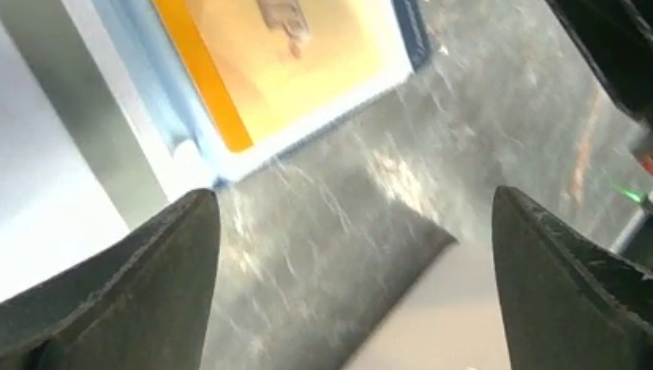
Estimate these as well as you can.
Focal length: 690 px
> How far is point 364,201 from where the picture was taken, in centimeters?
24.0 cm
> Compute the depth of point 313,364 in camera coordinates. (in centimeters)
25.0 cm
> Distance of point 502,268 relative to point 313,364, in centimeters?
12.8 cm
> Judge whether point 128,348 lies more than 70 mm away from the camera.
yes
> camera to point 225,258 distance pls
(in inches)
8.2 in
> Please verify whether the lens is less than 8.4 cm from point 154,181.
no
